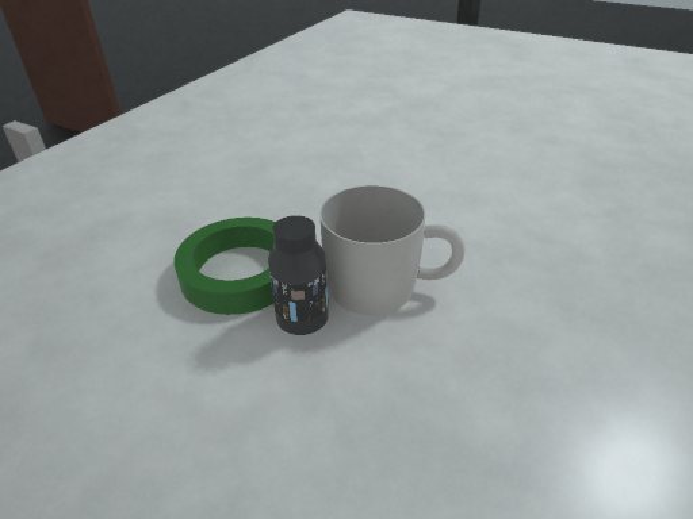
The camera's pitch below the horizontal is 39°.
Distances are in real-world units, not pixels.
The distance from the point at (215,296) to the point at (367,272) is 4.9 inches.
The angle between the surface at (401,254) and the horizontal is 89°.
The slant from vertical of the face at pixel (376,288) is 4°.
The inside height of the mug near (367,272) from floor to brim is 2.9 inches.
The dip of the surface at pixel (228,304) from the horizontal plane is 90°.
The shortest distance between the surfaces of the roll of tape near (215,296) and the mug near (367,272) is 1.0 inches.
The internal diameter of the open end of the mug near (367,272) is 3.1 inches.
